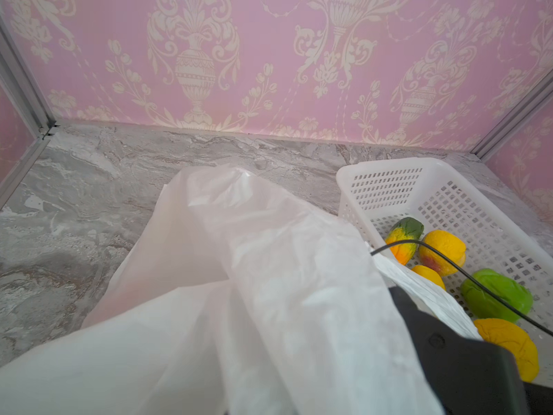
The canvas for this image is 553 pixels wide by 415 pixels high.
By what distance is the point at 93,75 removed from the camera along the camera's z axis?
1.483ft

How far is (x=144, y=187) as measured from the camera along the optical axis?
41.4 centimetres

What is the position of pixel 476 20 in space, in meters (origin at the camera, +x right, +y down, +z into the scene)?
(0.420, -0.367, 0.500)

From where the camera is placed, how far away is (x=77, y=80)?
1.489 ft

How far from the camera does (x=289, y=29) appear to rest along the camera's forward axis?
45.2 centimetres

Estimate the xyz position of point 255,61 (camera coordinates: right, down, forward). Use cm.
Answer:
(-4.4, -28.7, 48.3)

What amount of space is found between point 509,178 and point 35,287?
43.91 inches

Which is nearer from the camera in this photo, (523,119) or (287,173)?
(287,173)

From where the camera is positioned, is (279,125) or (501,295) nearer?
(501,295)

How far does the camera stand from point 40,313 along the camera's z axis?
27.1 centimetres

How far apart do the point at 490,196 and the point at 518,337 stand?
0.445m

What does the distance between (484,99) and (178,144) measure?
80.9 cm

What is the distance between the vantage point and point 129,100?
500 mm

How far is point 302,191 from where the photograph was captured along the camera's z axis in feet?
1.621

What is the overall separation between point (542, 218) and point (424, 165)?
0.483 meters

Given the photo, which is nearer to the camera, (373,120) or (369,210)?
(369,210)

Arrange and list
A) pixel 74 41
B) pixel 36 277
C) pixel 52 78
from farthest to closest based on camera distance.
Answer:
pixel 52 78 > pixel 74 41 > pixel 36 277

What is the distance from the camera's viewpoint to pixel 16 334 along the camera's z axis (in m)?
0.254

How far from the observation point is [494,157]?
2.517 feet

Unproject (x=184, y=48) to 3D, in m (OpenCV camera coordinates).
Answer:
(-0.182, -0.292, 0.445)

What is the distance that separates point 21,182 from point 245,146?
1.312 ft

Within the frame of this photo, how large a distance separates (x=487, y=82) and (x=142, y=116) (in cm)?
86.5

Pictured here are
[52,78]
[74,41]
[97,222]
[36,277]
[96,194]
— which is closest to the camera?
[36,277]
